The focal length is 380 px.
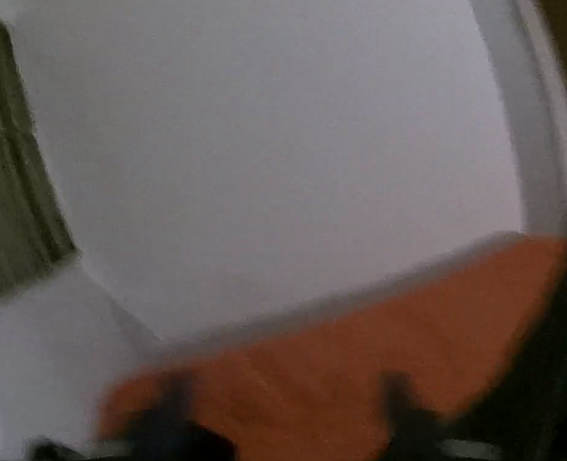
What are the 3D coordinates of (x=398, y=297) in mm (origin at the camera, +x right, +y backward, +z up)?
(332, -1037, -189)

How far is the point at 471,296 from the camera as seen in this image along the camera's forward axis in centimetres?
89.8

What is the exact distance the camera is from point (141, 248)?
121.8 cm

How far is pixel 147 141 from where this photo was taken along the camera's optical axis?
114.7 centimetres

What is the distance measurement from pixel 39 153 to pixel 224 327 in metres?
0.94

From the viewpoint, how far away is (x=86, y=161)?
1.16 meters

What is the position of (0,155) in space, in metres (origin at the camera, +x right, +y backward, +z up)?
(-0.924, -0.963, 0.278)

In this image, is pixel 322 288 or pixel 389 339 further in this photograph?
pixel 322 288

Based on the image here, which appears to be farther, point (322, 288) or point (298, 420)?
point (322, 288)

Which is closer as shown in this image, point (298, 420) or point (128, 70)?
point (298, 420)

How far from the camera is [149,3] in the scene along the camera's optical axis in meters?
1.05

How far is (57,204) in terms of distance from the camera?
118.1 centimetres

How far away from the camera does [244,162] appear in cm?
116.3

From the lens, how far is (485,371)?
2.068 feet

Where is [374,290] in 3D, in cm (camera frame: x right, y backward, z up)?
(31.5, -126.3, -20.4)

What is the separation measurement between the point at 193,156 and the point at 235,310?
536 mm

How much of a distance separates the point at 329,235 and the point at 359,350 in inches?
17.42

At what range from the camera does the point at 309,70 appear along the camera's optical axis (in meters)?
1.10

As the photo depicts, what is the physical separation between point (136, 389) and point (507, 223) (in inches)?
54.31

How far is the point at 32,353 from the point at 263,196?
0.83 m

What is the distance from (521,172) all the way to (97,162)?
146.4 centimetres
